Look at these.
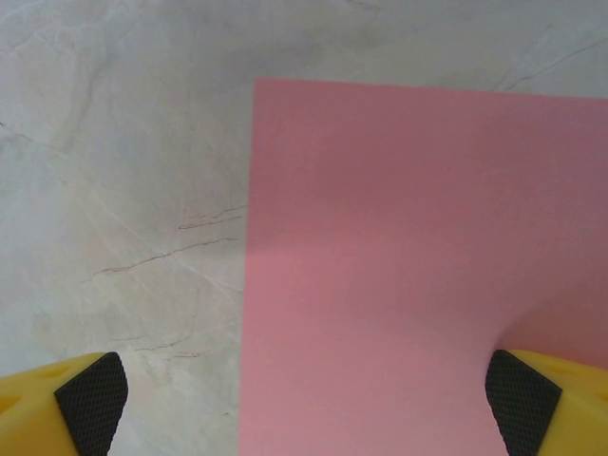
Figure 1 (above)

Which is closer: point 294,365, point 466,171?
Point 466,171.
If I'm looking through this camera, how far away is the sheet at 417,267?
94 mm.
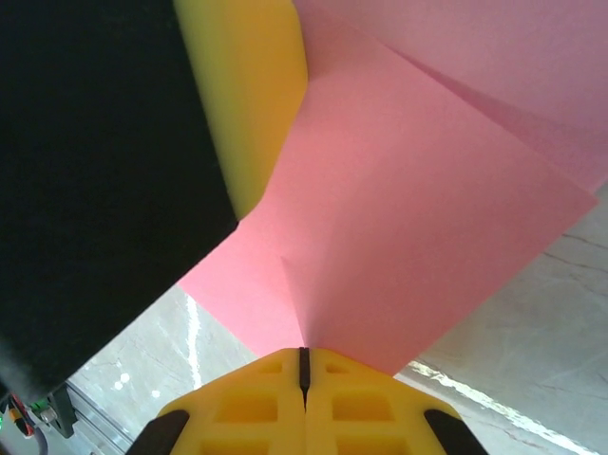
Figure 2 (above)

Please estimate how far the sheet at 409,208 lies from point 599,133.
32 mm.
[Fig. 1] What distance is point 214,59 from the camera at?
99 mm.
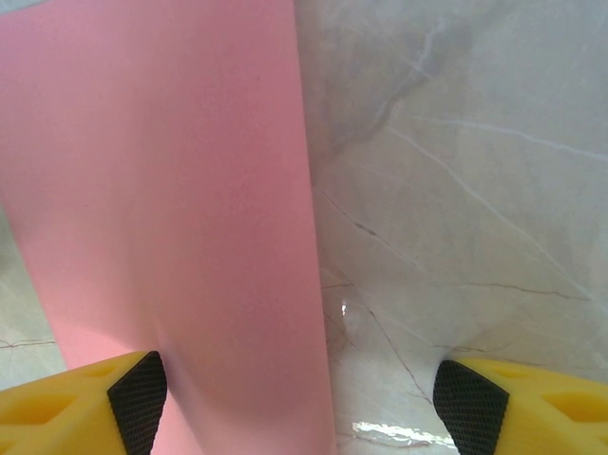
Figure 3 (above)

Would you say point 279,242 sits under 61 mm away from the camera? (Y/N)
N.
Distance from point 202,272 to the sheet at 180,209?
15 mm.
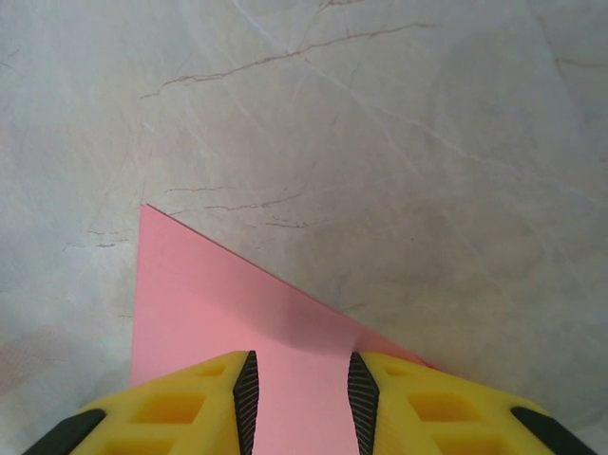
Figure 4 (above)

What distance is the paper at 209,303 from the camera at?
110 mm.
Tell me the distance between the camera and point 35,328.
170 mm.
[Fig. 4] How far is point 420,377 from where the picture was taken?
74 mm.
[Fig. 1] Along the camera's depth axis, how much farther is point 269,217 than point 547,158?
27 mm.
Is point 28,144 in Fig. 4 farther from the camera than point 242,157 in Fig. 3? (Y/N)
Y.
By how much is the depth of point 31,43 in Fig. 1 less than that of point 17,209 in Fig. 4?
24 mm.
